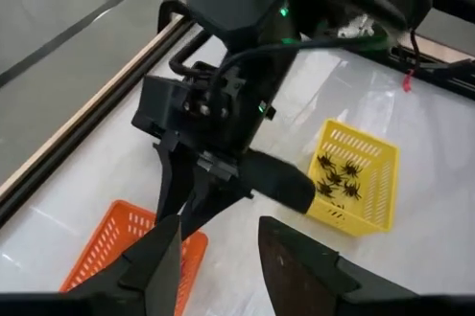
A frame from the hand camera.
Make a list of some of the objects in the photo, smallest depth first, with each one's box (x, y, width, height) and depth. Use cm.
black toy spider: [343, 181, 19, 19], 45.9 cm
yellow plastic basket: [308, 120, 91, 117], 46.7 cm
black toy spider: [326, 170, 18, 16], 46.9 cm
black toy spider: [342, 160, 20, 18], 48.0 cm
black toy spider: [318, 152, 18, 17], 48.4 cm

